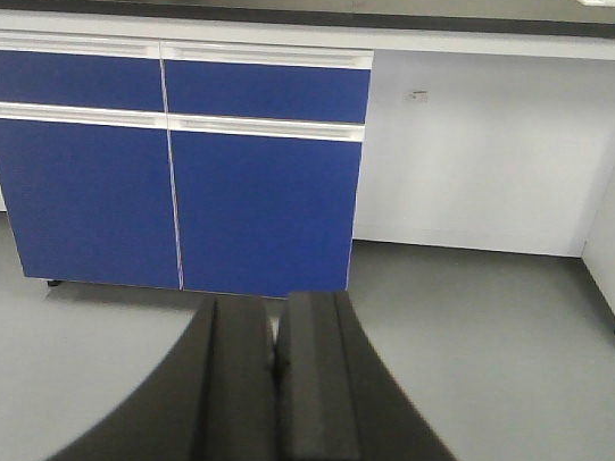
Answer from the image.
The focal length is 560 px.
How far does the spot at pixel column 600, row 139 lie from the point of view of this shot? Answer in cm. ~140.8 centimetres
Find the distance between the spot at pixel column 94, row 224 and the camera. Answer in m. ~1.227 metres
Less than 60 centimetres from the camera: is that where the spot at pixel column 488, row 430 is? no
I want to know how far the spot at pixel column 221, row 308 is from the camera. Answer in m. ~0.109 metres
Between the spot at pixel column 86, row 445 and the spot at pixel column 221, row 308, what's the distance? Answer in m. ~0.043 metres
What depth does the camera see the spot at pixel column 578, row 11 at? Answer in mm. ~977 millimetres
